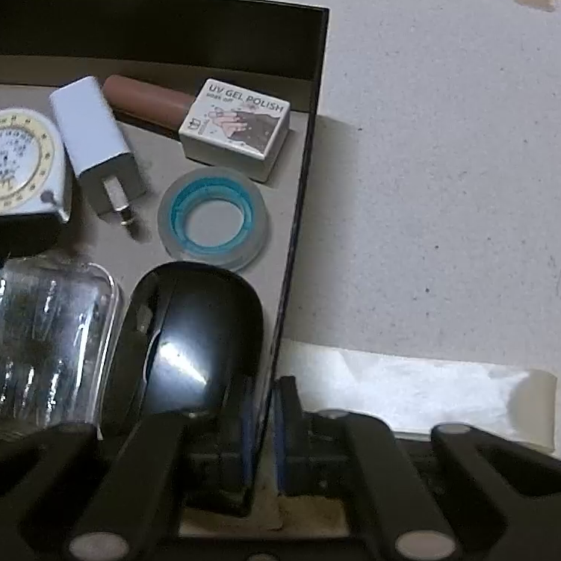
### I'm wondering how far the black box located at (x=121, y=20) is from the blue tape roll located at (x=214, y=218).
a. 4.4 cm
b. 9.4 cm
b

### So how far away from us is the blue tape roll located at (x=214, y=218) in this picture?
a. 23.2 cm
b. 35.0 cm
a

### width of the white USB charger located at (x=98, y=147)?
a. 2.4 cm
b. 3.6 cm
a

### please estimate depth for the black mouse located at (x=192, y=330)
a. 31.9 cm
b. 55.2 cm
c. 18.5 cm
c

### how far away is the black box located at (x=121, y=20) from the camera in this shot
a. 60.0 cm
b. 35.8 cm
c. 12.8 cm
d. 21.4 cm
d

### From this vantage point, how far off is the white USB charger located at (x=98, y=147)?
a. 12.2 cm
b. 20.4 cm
b

